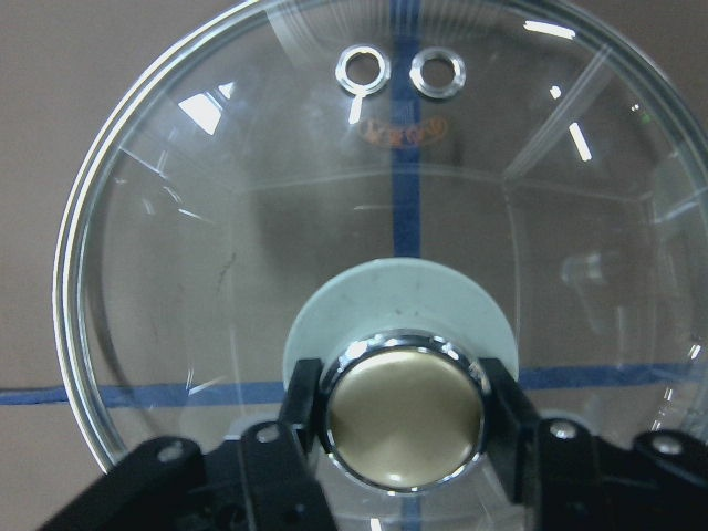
I need the depth offset of the point at (418,500) relative to the point at (398,310), please. Give it in mm. Answer: ~88 millimeters
what depth is the point at (389,290) at
Give it in mm. Answer: ~146 millimeters
camera to the point at (539,423) distance pls
Give it in mm. Answer: ~112 millimeters
Checking: how far is the point at (168,322) from my camera right now? Give it in mm. Answer: ~203 millimeters
For this image, is the point at (434,135) less than 100 millimeters away from the camera? True or false? Answer: false
What is the depth value of the point at (137,331)? Give it in mm. Answer: ~204 millimeters
